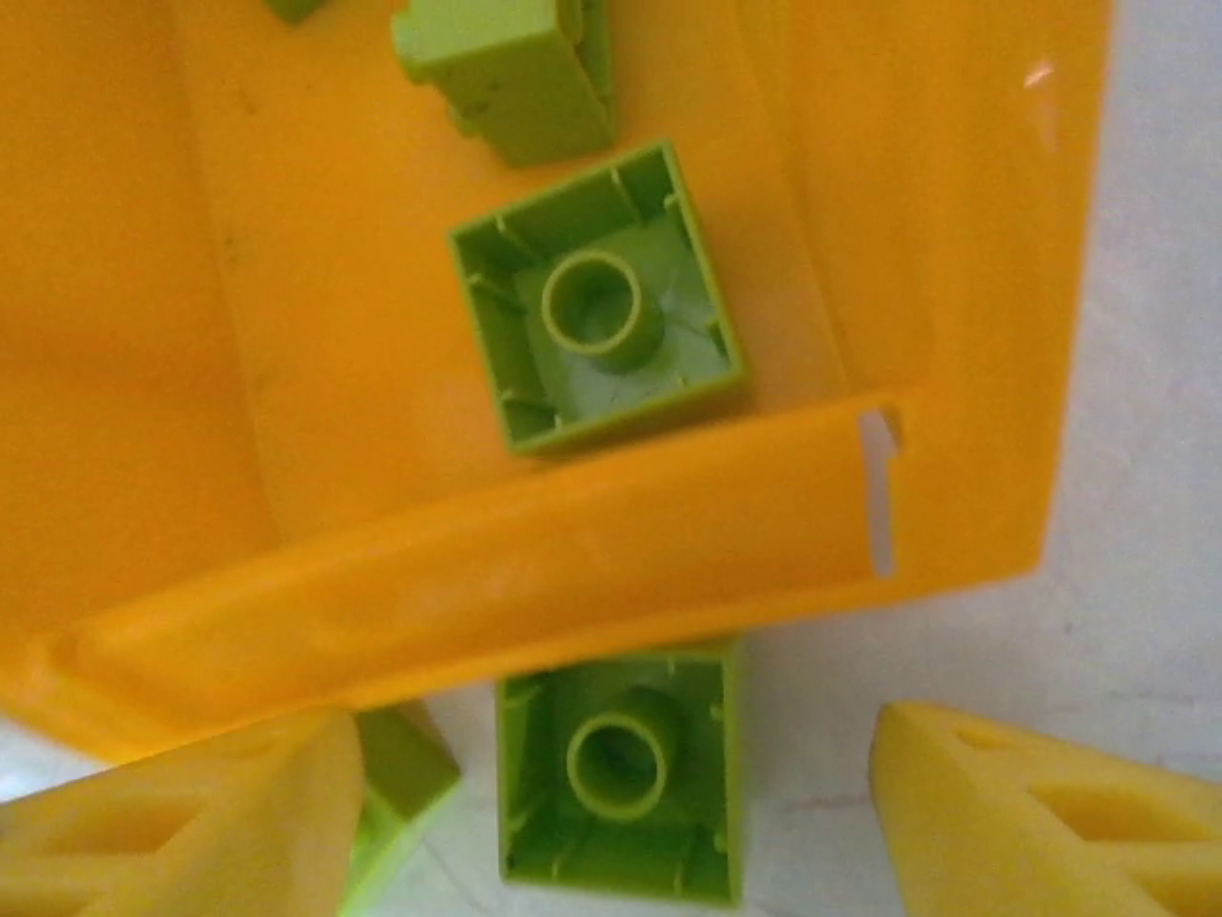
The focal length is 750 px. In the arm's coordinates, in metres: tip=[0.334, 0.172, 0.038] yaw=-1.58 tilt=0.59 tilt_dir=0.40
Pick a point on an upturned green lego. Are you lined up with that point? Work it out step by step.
Upturned green lego: at (623, 765)
Spot straight below the gripper: (624, 732)
Offset right in the image ≈ -0.003 m
Offset up in the image ≈ -0.007 m
Image right, in the arm's axes = (cos(yaw), sin(yaw)) = (cos(-1.58), sin(-1.58)) = (-0.009, -1.000)
Image up, in the arm's axes = (-sin(yaw), cos(yaw)) = (1.000, -0.009)
Move = offset right * image right + offset up * image up = -0.003 * (-0.009, -1.000) + (-0.007) * (1.000, -0.009) = (-0.007, 0.003) m
Target = tip + move = (0.334, 0.172) + (-0.007, 0.003) = (0.327, 0.175) m
Distance to move = sqrt((-0.007)^2 + 0.003^2) = 0.008 m
Lined up (within 0.02 m)? 0.008 < 0.02, so yes
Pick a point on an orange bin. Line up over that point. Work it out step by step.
Orange bin: at (514, 574)
Spot straight below the gripper: (624, 732)
Offset right in the image ≈ -0.006 m
Offset up in the image ≈ 0.022 m
Image right, in the arm's axes = (cos(yaw), sin(yaw)) = (cos(-1.58), sin(-1.58)) = (-0.009, -1.000)
Image up, in the arm's axes = (-sin(yaw), cos(yaw)) = (1.000, -0.009)
Move = offset right * image right + offset up * image up = -0.006 * (-0.009, -1.000) + 0.022 * (1.000, -0.009) = (0.022, 0.006) m
Target = tip + move = (0.334, 0.172) + (0.022, 0.006) = (0.356, 0.178) m
Distance to move = sqrt(0.022^2 + 0.006^2) = 0.023 m
Lined up before moving (within 0.02 m)? 0.023 >= 0.02, so no
